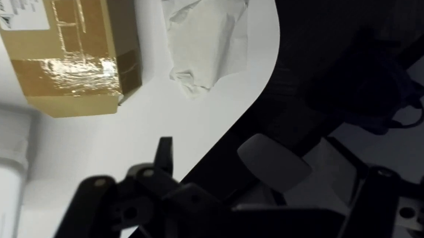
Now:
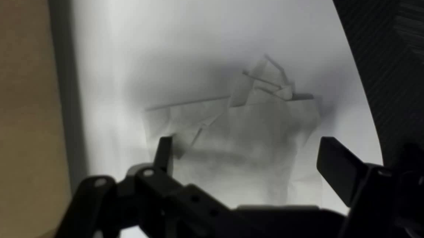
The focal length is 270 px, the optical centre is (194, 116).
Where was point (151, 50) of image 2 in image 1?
out of view
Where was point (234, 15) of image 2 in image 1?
out of view
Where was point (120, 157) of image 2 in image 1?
[150, 23]
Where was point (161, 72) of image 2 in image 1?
out of view
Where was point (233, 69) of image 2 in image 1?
out of view
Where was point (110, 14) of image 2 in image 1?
out of view
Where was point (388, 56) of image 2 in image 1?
out of view
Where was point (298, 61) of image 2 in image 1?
out of view
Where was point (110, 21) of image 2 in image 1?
out of view
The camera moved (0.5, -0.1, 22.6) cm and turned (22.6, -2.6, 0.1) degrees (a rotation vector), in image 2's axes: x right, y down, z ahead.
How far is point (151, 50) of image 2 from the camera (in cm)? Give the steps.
Match in image 1: out of view, so can't triangulate
Depth by eye ≈ 16.4 cm
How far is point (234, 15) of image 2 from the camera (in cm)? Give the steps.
Match in image 1: out of view, so can't triangulate
Depth by eye ≈ 16.8 cm
